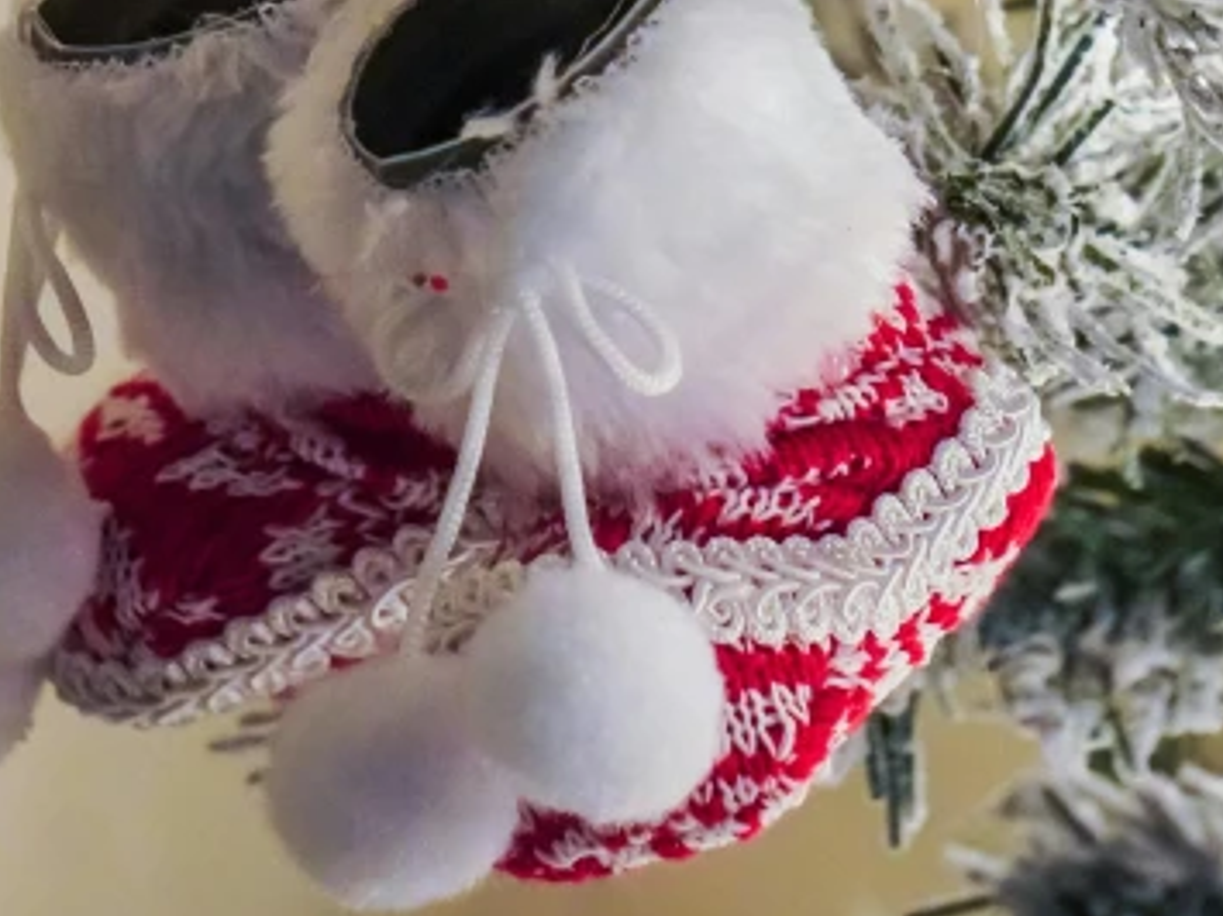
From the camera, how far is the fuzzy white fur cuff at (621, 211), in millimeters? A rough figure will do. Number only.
348
